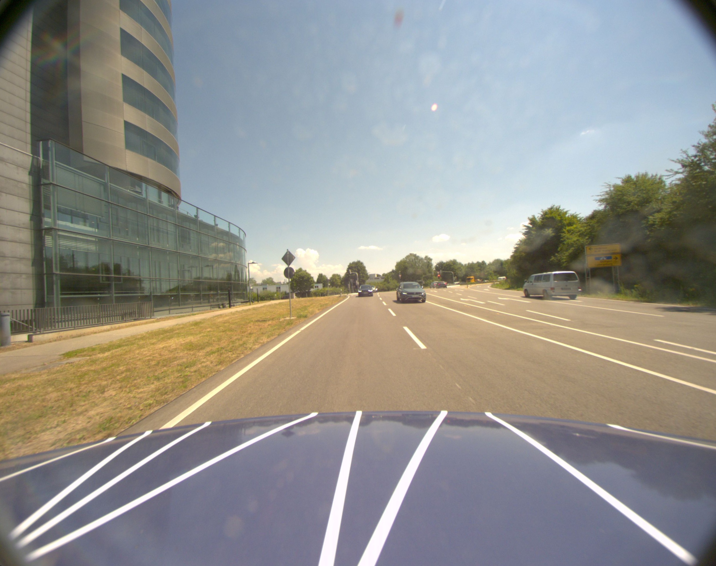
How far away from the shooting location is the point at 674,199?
16577 mm

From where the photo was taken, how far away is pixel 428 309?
1467cm

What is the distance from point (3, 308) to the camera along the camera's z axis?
35.2 feet

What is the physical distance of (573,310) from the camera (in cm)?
1162

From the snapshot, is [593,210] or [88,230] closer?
[88,230]

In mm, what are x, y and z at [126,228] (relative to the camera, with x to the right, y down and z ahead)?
(-14789, -3597, 15955)

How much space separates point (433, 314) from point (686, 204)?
1891 centimetres

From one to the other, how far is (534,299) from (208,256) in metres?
28.1

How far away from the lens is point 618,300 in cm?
1537

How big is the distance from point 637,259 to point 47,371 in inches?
1372

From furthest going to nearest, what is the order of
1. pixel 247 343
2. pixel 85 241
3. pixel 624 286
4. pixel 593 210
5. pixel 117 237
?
pixel 593 210 > pixel 624 286 > pixel 117 237 > pixel 85 241 > pixel 247 343

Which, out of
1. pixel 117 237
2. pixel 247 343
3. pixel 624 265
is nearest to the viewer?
pixel 247 343

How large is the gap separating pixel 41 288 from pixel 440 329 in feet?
60.3

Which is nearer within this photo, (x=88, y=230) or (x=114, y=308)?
(x=114, y=308)

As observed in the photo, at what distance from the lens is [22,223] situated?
1151cm

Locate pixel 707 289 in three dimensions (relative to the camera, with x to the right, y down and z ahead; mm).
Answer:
(18707, 176, 13513)

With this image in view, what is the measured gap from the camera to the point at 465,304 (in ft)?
53.1

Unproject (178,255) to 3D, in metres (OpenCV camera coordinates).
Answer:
(-14.79, -2.50, 20.55)

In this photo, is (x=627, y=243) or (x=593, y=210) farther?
(x=593, y=210)

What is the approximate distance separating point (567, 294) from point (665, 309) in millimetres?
4686

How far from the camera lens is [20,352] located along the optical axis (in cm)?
910

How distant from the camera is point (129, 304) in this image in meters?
16.4

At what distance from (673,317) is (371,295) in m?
24.4
